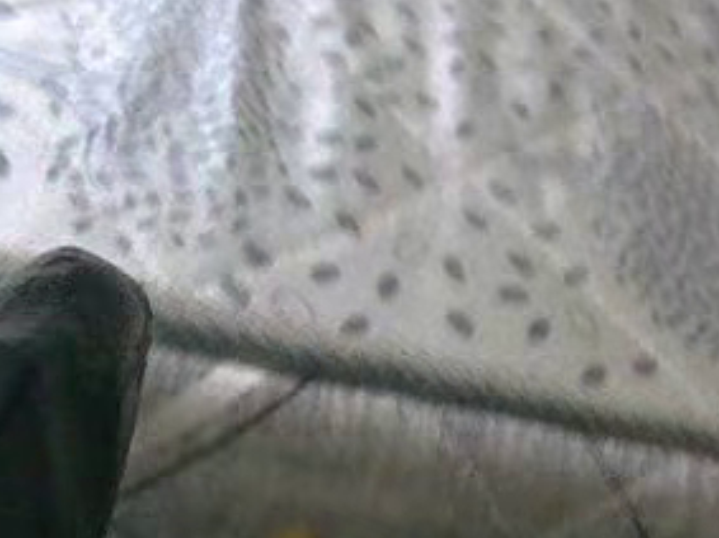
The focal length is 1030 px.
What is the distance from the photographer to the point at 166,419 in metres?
0.231

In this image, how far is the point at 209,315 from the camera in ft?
0.777

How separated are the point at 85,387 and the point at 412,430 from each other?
168 millimetres

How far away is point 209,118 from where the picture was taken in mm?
280

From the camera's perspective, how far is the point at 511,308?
273 mm

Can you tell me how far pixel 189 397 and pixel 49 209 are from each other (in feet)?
0.178

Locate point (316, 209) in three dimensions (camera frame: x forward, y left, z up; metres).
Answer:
(0.271, 0.011, 0.015)

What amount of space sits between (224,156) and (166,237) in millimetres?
35

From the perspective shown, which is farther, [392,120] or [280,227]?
[392,120]

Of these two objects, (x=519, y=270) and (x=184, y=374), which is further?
(x=519, y=270)

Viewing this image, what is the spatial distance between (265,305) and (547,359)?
0.075m

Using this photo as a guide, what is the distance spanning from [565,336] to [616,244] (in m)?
0.047

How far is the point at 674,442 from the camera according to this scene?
265 millimetres

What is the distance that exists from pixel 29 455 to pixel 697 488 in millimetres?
226

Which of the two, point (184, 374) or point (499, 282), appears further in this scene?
point (499, 282)

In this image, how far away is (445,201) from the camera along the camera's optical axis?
291mm

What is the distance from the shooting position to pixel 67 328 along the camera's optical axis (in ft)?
0.268

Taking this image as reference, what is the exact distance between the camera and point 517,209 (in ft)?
0.984

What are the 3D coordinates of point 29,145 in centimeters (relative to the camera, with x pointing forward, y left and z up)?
(25.1, 7.9, 2.9)

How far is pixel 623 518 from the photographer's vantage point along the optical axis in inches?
10.26

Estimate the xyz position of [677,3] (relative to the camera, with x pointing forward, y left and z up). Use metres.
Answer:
(0.427, -0.132, 0.111)
